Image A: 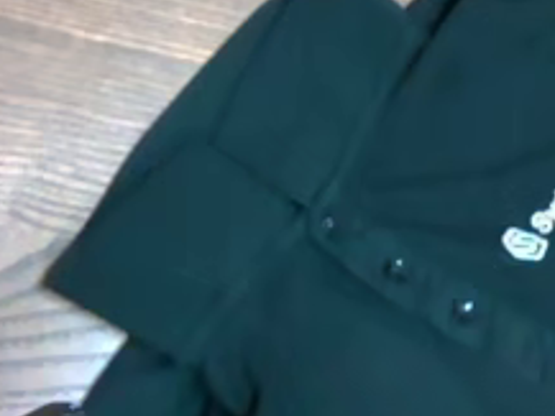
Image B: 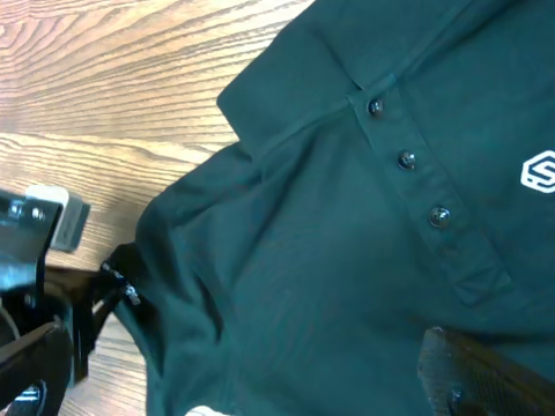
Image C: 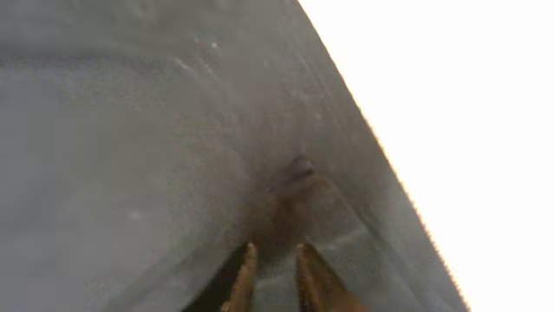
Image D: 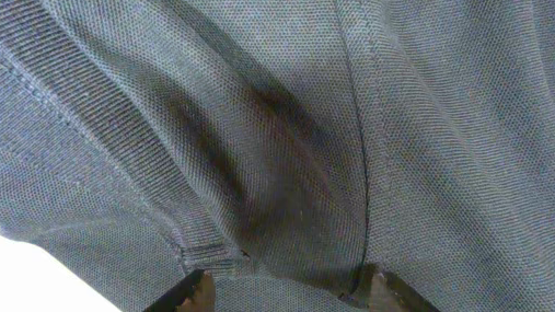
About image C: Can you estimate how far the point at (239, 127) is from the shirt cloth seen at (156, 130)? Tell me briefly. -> About 42 millimetres.
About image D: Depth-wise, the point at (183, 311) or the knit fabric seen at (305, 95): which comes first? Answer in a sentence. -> The closer one is the point at (183, 311).
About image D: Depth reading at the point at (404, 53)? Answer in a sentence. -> I'd estimate 103 millimetres.
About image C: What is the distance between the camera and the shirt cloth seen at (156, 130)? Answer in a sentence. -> Its depth is about 143 millimetres.
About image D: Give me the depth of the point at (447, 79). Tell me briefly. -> Looks like 112 millimetres.
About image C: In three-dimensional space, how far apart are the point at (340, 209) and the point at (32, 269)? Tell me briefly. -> Close to 155 millimetres.
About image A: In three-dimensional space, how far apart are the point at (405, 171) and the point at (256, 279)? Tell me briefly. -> 87 millimetres
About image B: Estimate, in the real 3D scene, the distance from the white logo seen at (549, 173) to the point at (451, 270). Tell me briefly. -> roughly 68 millimetres
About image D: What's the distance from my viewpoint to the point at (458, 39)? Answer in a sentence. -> That's 113 millimetres.
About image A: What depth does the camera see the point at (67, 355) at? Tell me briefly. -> Roughly 373 millimetres from the viewpoint.
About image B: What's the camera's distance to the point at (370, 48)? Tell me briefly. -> Looks like 233 millimetres.
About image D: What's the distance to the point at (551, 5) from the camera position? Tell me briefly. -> 124 millimetres.
